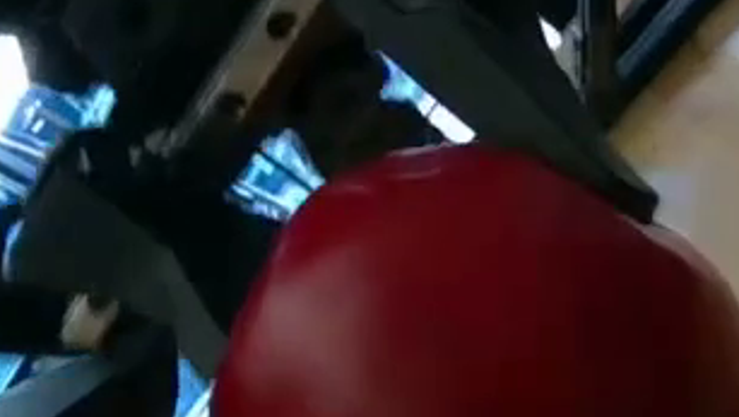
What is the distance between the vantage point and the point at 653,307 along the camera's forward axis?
77 mm

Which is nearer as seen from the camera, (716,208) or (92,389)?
(92,389)

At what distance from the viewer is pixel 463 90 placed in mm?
104

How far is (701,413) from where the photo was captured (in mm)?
77

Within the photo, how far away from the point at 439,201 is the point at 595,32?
0.490 metres

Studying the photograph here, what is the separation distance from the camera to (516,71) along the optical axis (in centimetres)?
10.1

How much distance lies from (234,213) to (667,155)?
38.9cm

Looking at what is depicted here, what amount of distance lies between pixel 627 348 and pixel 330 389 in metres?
0.029

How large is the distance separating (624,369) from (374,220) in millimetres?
29

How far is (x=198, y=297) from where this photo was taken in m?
0.137

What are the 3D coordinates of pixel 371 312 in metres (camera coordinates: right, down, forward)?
(0.000, 0.010, 0.075)

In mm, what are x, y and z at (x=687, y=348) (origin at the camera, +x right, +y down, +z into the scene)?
(32, 14, 78)

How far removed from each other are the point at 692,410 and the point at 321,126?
0.363ft

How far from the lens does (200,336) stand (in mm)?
136

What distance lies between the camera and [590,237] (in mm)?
78

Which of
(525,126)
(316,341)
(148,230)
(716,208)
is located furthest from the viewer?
(716,208)

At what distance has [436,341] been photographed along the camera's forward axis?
7.4 cm

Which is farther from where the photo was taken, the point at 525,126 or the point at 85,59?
the point at 85,59

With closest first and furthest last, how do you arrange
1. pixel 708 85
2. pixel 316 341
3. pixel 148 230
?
pixel 316 341
pixel 148 230
pixel 708 85

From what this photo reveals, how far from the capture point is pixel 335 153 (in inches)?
6.88

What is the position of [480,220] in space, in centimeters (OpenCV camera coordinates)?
(1.1, 0.1, 7.8)

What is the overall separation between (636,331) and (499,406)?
0.016m

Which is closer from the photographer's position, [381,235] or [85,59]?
[381,235]
